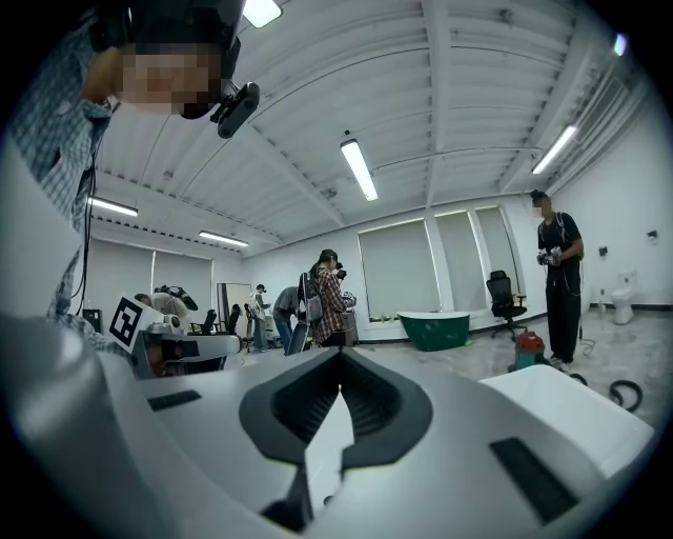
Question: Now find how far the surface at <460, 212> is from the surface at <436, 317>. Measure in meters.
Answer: 2.30

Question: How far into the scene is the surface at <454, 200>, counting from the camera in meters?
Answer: 2.62

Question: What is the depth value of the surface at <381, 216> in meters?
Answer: 3.25

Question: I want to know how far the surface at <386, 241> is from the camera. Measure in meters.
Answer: 3.45

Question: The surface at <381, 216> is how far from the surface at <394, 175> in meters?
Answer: 1.03

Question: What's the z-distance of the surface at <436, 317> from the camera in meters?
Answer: 2.30

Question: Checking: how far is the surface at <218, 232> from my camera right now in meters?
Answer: 3.31

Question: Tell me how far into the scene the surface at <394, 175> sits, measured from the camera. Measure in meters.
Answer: 2.30

